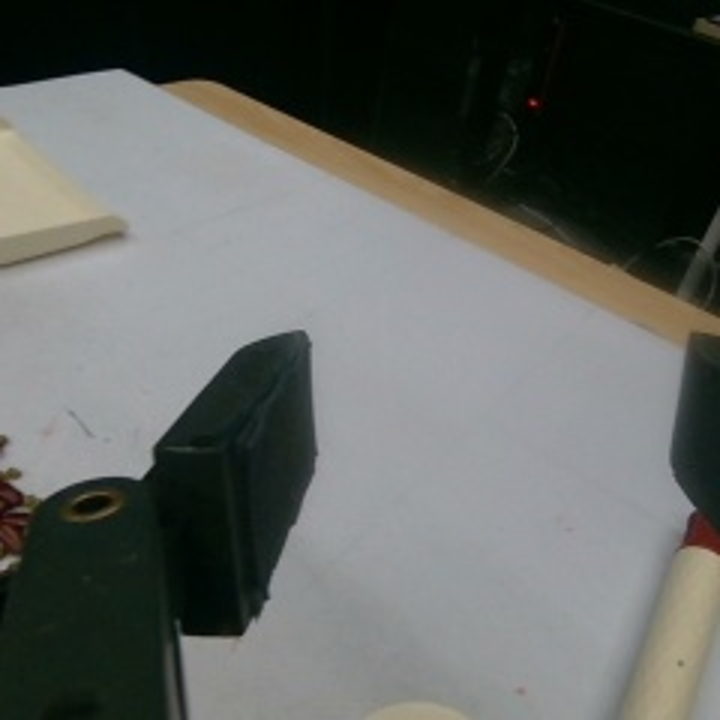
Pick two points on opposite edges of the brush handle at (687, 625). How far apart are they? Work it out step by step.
Real span: about 2.5 cm
Opposite edges: (651, 615), (714, 633)
Span in pixels = sqrt((714 - 651)^2 + (633 - 615)^2) = 66 px
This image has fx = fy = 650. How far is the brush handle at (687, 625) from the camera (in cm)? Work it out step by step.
Distance from the camera = focal length * real span / span in pixels = 650 * 2.5 / 66 = 24.6 cm
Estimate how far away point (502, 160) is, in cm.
199.2
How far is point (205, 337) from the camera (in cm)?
34.7
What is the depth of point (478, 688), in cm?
23.1
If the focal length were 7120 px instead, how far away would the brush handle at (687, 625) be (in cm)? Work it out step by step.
Distance from the camera = focal length * real span / span in pixels = 7120 * 2.5 / 66 = 269.7 cm
